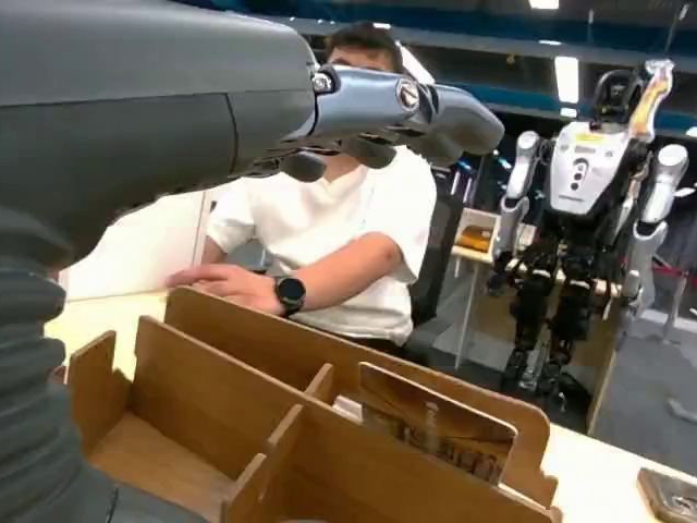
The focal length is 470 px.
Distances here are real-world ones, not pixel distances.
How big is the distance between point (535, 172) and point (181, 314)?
2.040 meters

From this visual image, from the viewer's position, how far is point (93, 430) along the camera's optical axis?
0.704 feet

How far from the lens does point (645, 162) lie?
1.709 m

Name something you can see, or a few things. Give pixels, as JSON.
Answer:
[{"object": "card", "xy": [436, 423]}]

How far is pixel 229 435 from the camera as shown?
0.211 metres

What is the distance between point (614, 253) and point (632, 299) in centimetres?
20.5

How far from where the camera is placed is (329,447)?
184 mm

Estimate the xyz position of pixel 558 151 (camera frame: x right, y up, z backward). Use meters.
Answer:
(0.829, 0.433, -1.822)

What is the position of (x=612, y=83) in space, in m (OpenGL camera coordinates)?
(1.055, 0.712, -1.824)

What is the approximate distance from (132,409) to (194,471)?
0.053 metres

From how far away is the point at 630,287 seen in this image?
5.499 feet

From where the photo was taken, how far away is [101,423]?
8.73 inches

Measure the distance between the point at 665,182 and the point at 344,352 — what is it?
1810mm

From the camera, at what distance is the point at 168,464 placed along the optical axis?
21.6 cm

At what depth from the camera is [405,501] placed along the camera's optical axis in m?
0.171
